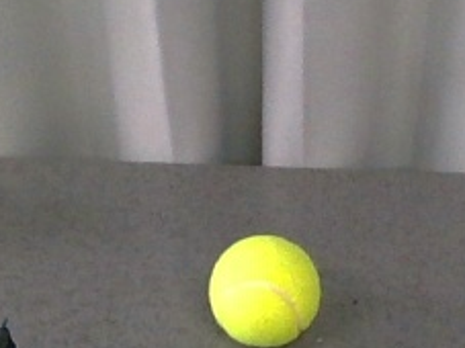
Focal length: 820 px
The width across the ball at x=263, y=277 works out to 65 millimetres.
